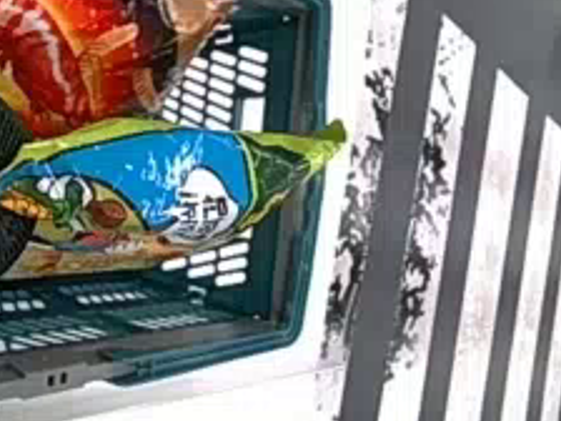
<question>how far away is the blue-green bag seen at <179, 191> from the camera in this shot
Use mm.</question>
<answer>approx. 243mm</answer>
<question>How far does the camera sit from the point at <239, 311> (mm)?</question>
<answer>approx. 354mm</answer>
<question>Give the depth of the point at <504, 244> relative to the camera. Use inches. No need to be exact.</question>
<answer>approx. 138in</answer>
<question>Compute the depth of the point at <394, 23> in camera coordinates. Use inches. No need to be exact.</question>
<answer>approx. 86in</answer>
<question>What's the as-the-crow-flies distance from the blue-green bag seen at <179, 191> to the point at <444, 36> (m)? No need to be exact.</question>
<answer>approx. 2.56m</answer>
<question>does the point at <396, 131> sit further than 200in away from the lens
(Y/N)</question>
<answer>N</answer>
